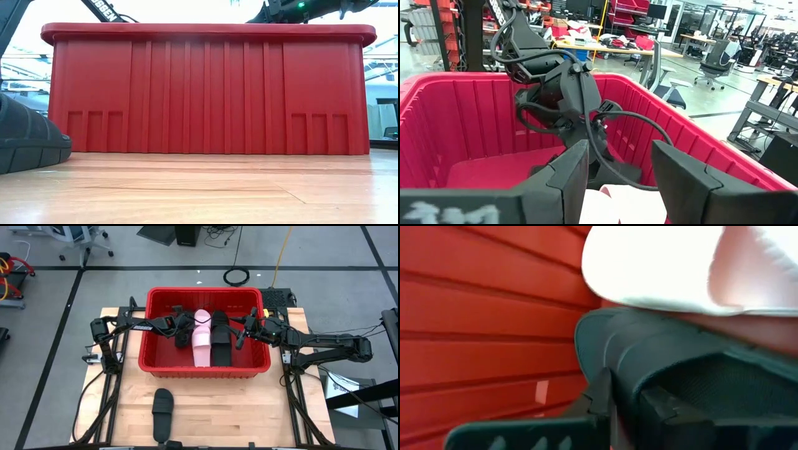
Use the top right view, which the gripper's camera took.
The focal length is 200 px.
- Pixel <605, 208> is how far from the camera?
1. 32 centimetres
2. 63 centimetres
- 1
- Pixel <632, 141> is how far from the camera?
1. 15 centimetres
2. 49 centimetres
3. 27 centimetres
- 2
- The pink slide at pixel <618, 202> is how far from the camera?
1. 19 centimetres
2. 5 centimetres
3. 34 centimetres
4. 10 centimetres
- 3
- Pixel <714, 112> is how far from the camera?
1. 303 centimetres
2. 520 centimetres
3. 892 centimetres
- 1
